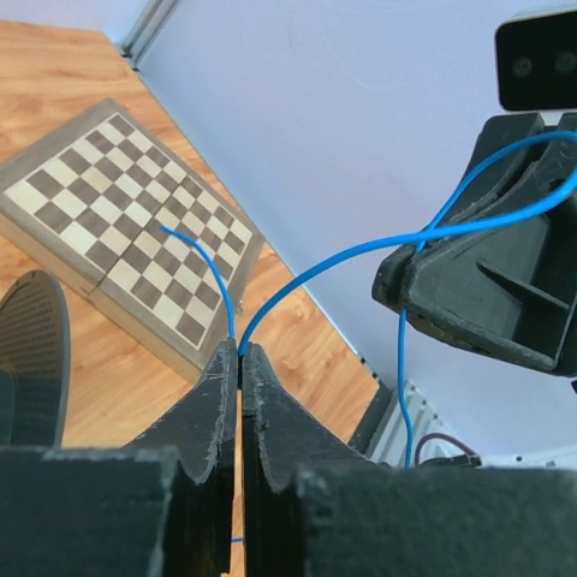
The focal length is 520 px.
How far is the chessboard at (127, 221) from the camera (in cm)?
56.4
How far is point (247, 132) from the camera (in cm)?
85.0
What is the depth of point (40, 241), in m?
0.48
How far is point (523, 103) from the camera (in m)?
0.24
